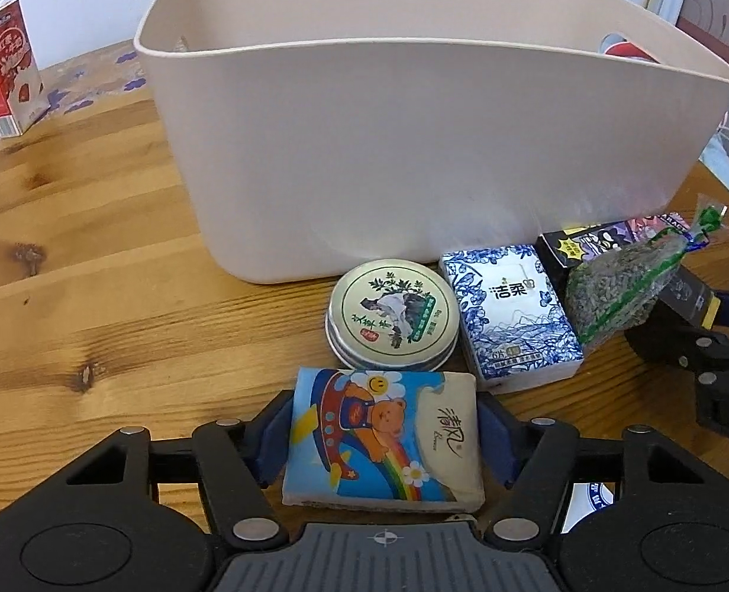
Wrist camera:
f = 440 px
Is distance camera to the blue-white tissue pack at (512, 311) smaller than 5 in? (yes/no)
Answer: No
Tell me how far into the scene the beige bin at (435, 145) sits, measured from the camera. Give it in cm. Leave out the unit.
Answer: 14.0
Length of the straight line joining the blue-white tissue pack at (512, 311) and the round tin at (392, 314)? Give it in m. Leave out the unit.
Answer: 0.049
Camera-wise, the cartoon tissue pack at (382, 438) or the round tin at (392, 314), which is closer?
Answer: cartoon tissue pack
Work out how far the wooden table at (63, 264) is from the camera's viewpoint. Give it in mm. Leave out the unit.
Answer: 211
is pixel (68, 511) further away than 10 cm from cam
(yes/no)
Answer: No
